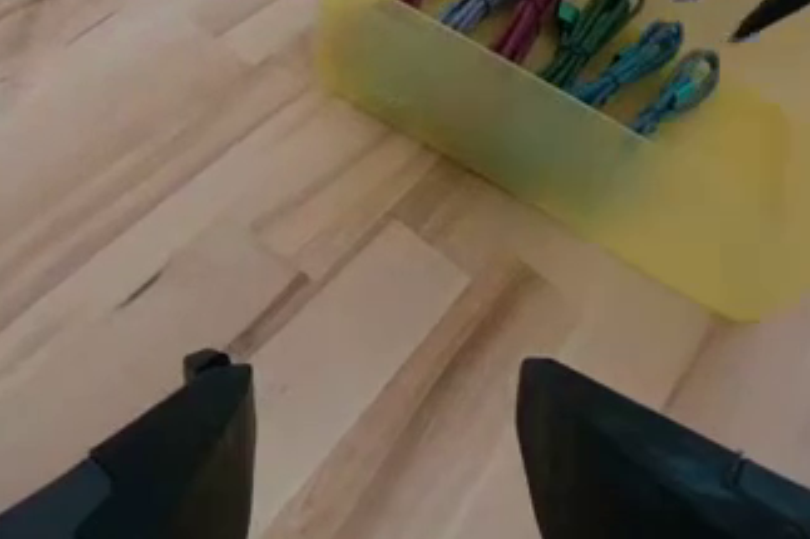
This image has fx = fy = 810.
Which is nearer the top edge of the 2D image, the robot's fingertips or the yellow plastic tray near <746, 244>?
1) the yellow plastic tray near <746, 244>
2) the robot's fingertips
1
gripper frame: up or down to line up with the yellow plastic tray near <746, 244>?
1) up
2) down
2
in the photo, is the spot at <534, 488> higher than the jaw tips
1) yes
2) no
2
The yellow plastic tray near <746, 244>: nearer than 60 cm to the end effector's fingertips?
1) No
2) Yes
2
